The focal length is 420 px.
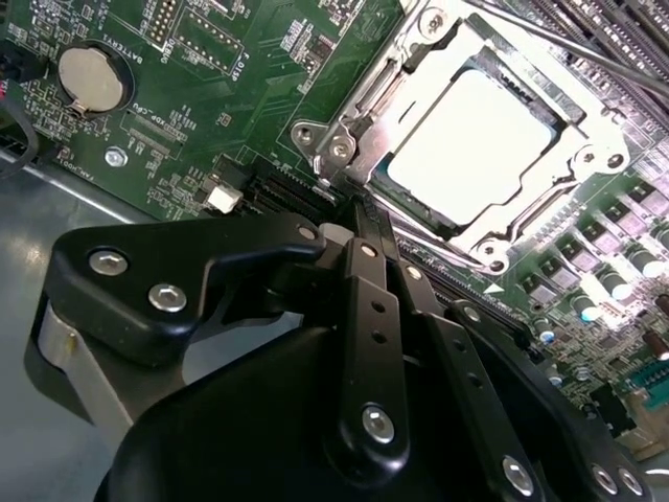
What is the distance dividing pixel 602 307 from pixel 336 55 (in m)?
0.157

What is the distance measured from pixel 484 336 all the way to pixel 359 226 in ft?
0.164

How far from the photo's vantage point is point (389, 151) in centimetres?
14.1

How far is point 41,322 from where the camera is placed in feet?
0.253

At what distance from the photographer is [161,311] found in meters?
0.071

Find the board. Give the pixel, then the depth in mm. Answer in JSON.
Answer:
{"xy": [241, 94], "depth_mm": 139}

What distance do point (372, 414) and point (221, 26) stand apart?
122mm

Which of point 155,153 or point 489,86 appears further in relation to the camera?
point 155,153

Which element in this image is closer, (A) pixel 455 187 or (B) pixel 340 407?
(B) pixel 340 407

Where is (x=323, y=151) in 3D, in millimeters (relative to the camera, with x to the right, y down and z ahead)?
(-3, -34, 144)

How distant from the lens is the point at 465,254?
167mm

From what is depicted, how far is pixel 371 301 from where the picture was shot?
0.095m

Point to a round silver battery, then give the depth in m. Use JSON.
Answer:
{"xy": [90, 78], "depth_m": 0.132}

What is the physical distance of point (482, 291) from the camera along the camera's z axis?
18.1 centimetres

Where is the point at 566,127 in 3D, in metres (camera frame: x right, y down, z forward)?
(0.077, -0.040, 0.135)

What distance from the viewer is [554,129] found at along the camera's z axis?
137 millimetres

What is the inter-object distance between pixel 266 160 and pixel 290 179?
1.1 cm

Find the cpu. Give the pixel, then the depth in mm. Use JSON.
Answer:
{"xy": [473, 144], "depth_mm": 138}

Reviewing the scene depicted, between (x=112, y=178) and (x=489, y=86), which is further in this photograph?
(x=112, y=178)

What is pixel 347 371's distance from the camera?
0.072 metres
